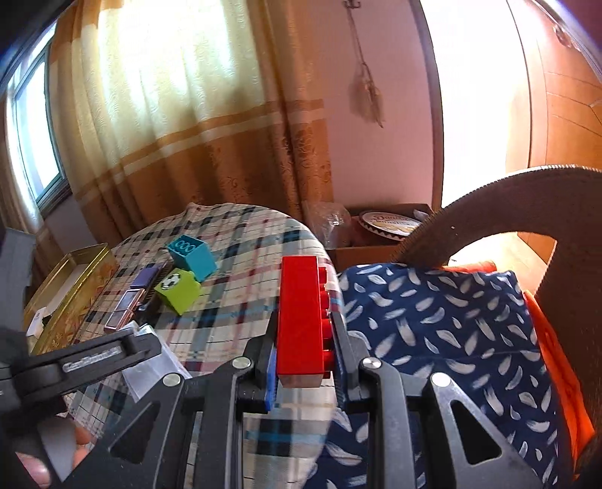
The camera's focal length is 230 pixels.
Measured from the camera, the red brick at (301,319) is ten centimetres away.
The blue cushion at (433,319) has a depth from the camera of twenty-two centimetres.
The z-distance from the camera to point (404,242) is thirty-three centimetres.
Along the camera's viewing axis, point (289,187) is sixty-four centimetres out.
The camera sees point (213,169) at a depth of sixty centimetres.
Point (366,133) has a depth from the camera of seventy centimetres.
